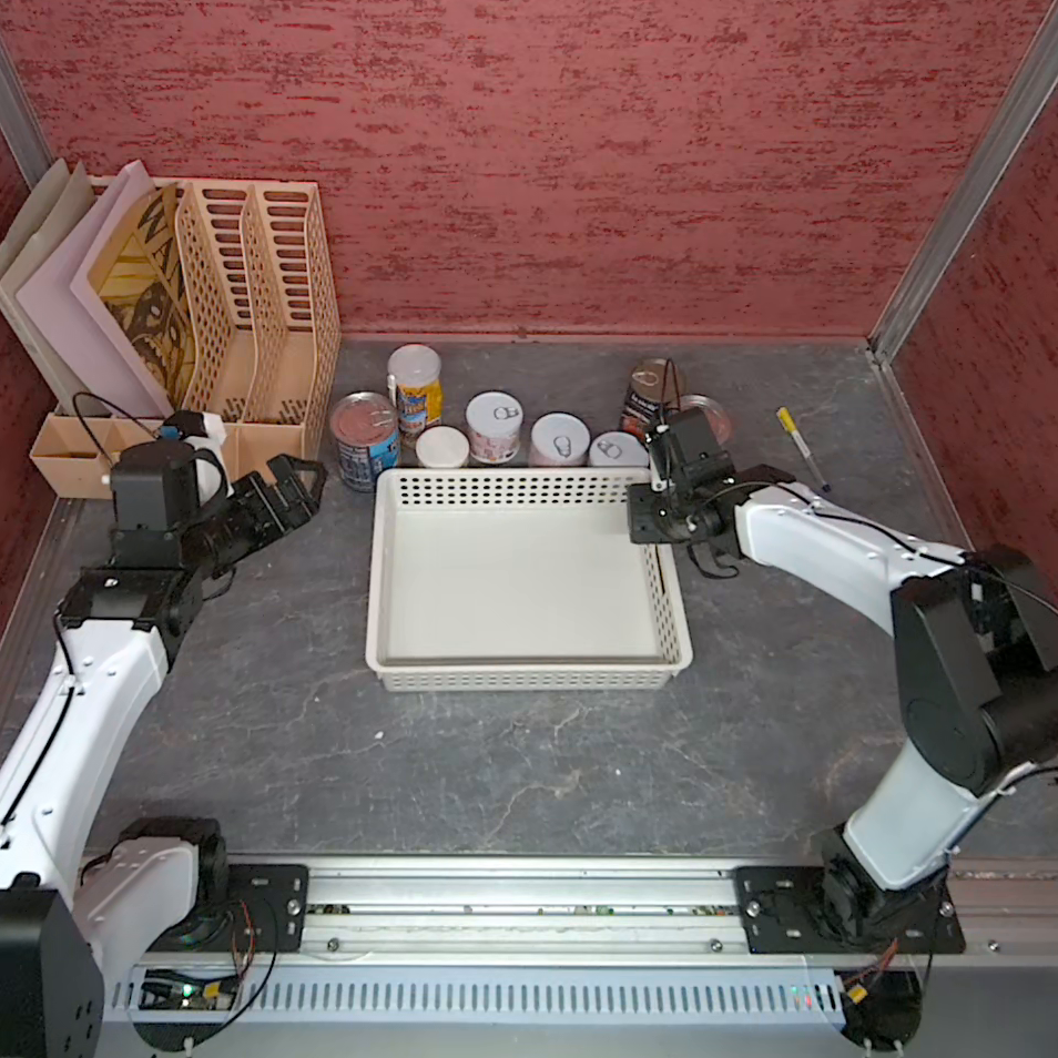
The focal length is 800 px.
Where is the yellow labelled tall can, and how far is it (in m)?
(413, 368), 1.011 m
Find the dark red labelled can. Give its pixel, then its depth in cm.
(652, 382), 104.8 cm
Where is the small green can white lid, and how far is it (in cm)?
(612, 449), 103.0 cm
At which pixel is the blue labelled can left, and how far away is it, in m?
(363, 426), 0.990 m
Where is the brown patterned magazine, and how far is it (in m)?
(138, 280), 0.990 m
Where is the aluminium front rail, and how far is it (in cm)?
(411, 909), 76.9 cm
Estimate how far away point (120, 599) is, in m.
0.569
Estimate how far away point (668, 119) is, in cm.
98.3
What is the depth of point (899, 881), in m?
0.623
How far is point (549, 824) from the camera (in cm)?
80.5
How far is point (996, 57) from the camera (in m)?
0.930
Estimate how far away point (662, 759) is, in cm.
84.6
